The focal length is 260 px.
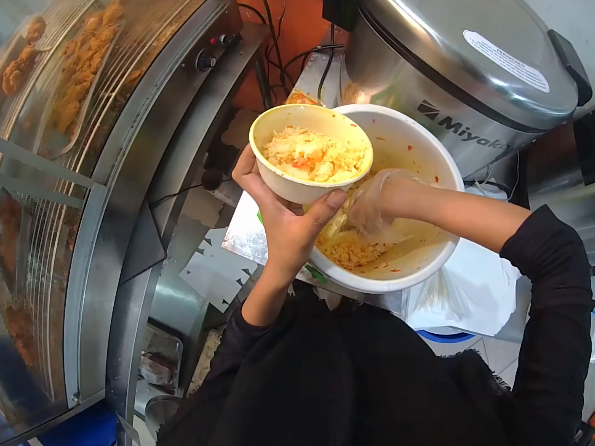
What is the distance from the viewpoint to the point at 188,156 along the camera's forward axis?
1.764 ft

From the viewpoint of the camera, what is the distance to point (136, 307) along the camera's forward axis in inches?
19.91

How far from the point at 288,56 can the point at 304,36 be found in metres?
0.085

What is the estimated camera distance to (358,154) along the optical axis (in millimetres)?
193

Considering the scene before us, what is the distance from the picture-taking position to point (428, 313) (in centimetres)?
45.5

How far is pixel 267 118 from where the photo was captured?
0.198m

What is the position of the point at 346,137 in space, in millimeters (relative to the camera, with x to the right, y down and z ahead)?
(43, -75, 215)

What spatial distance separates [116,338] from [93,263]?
23.9 centimetres

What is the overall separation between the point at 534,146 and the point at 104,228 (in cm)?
98.1

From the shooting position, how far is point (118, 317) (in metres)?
0.488

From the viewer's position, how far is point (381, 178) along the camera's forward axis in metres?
0.289

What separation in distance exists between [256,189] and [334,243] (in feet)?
0.786

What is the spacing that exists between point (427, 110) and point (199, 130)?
0.487 metres

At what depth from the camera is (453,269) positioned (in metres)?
0.456

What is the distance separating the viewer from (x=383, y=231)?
0.984ft

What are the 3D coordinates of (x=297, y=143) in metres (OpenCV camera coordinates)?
(0.000, -0.062, 0.195)

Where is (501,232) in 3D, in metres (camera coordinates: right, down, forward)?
(0.198, 0.010, 0.195)

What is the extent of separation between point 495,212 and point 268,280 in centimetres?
23.5
